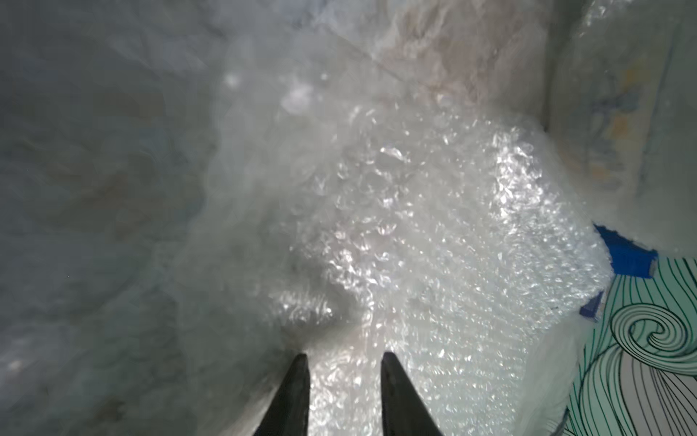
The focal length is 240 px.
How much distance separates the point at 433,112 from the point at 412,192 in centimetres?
3.5

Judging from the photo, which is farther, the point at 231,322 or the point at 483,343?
the point at 483,343

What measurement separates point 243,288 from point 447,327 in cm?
12.6

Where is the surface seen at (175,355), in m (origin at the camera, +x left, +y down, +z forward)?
(0.049, 0.036, 0.070)

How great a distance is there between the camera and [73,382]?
0.060 meters

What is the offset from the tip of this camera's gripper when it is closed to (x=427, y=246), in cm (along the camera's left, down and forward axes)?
(-4.2, -3.8, 2.8)

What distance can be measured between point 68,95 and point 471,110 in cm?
14.8

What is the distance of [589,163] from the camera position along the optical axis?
0.511 ft

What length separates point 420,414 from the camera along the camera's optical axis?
0.065 meters

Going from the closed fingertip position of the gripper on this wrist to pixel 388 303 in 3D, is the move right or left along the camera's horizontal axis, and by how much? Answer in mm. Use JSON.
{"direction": "right", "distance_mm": 21}

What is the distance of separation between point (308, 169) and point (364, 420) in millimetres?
120

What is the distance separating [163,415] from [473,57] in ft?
0.594

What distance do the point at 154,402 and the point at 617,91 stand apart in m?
0.250

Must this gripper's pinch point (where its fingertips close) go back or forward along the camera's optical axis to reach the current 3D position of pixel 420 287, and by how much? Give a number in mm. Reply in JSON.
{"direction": "forward", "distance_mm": 33}

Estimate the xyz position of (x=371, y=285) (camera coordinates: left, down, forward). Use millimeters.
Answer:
(-12, 27, 109)

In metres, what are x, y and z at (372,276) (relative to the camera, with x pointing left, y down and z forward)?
(-0.012, 0.023, 0.108)

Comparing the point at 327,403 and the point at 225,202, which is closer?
the point at 225,202

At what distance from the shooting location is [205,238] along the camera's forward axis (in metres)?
0.070

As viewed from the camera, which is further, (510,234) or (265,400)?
(510,234)

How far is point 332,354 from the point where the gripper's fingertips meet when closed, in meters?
0.010

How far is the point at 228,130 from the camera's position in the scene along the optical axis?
0.223ft

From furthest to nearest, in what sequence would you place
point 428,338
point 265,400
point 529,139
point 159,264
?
point 529,139
point 428,338
point 265,400
point 159,264

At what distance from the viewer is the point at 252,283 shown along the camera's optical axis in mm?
79

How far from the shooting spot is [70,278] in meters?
0.056

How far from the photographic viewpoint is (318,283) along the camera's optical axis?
0.094 metres

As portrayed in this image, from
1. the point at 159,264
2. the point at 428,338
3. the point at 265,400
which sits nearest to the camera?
the point at 159,264

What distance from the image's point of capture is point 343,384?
111 mm
